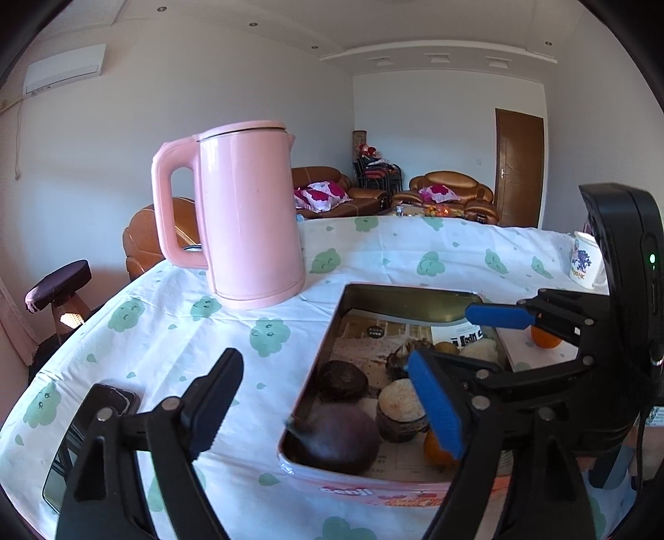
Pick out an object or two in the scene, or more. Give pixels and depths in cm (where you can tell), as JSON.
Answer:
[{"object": "phone", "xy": [79, 439]}, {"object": "tall pink kettle", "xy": [249, 216], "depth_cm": 27.7}, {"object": "round purple fruit", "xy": [336, 440], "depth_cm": 11.1}, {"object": "pink-rimmed tin", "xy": [332, 324], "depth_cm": 21.3}, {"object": "mug", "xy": [585, 262]}]

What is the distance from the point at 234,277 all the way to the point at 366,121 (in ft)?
15.741

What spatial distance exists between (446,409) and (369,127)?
16.199ft

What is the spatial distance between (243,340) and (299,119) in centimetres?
363.2

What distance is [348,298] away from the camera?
270 mm

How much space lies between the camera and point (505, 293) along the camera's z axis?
12.19 inches

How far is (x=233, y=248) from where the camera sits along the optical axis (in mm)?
287

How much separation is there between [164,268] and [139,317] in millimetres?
133

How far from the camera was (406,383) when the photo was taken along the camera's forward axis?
154 millimetres

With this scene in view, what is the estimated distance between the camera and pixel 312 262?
0.418 metres

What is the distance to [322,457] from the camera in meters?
0.108

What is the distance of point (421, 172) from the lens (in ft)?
12.583

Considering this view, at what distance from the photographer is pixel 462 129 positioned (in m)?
3.125

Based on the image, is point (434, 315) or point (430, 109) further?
point (430, 109)

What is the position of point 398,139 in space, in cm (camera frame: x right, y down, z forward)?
(128.7, -252.8, 380.1)

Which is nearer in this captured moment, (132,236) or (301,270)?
(301,270)

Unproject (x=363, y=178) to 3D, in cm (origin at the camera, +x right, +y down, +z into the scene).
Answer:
(64.6, -174.9, 391.7)

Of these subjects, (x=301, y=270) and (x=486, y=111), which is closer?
(x=301, y=270)
